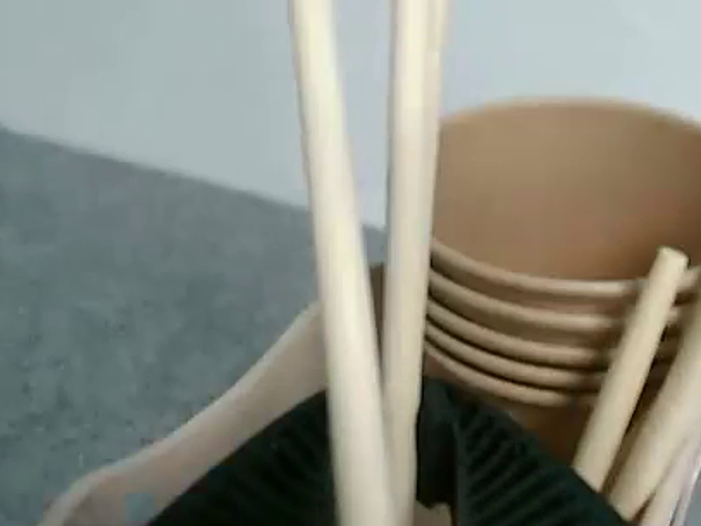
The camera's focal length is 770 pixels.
In camera coordinates, the spot at <257, 345> has a depth of 37 centimeters.
The 3D distance between the spot at <126, 12> and the spot at <24, 335> comes to 26 centimeters.
Depth comparison of the spot at <126, 12> and the spot at <645, 56>: the farther is the spot at <126, 12>.
Taking depth into account, the spot at <11, 138> and the spot at <257, 345> are 31 centimeters apart.
From the spot at <374, 6> to the spot at <179, 212> it is 17 centimeters.
